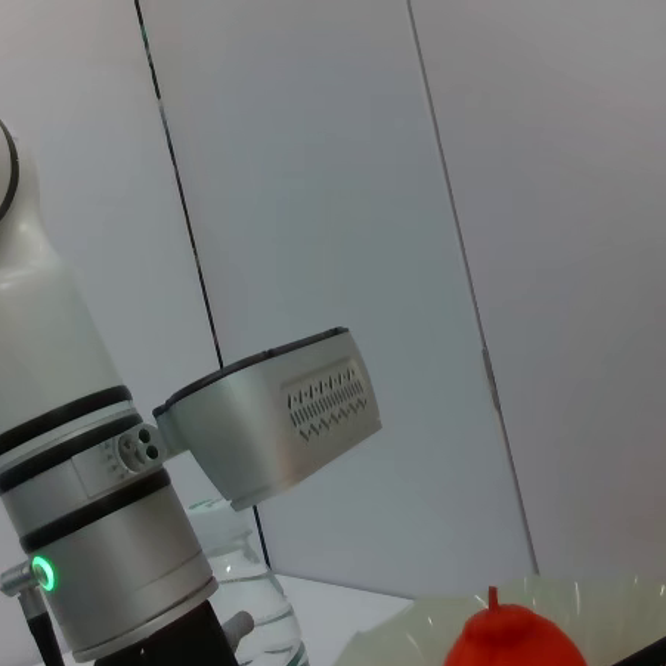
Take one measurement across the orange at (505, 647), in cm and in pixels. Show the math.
Actual size ≈ 7.0 cm
Edge pixels: (451, 647), (578, 647)
Size in the image = 578 - 451 = 127 px
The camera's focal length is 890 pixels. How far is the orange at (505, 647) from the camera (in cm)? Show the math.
Depth = focal length * actual size / size in the image = 890 * 7.0 / 127 = 49.1 cm
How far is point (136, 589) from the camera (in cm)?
32.3
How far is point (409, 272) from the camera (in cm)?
72.1
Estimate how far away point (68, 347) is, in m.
0.340
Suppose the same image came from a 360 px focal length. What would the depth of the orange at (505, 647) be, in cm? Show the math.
Depth = focal length * actual size / size in the image = 360 * 7.0 / 127 = 19.8 cm
